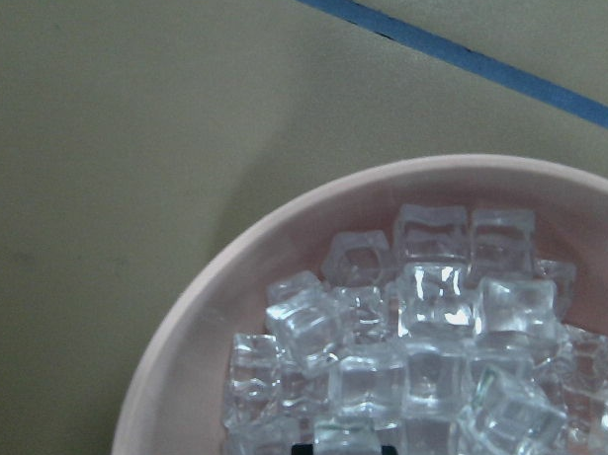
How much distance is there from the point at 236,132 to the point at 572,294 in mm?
161

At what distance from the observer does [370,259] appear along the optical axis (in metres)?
0.172

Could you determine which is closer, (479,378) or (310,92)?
(479,378)

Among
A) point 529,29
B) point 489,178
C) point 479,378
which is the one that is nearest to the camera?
point 489,178

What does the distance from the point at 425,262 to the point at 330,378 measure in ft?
0.178

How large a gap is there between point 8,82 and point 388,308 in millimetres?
210

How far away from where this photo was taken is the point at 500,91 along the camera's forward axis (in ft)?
0.723

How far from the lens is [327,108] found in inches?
8.73

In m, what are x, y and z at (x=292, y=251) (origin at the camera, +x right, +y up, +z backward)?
(-0.004, -0.008, -0.162)

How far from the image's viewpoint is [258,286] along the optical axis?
0.168 meters

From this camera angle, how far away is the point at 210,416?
0.566ft

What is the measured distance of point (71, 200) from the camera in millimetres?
224

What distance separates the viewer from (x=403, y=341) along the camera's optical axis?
16.5 cm

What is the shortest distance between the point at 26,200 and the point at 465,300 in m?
0.207

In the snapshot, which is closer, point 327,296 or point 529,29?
point 327,296

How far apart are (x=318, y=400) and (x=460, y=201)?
87 millimetres

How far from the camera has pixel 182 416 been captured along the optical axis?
0.510 ft

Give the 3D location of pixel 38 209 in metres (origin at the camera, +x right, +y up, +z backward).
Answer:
(-0.131, 0.009, -0.225)

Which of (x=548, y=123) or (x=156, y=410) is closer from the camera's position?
(x=156, y=410)

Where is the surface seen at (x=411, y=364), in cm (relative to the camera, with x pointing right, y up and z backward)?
(3.9, -4.9, -16.4)

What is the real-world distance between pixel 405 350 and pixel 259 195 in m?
0.102

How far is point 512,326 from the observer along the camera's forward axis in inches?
6.25

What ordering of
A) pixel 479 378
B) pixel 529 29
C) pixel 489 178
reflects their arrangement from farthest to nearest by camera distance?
pixel 529 29 → pixel 479 378 → pixel 489 178
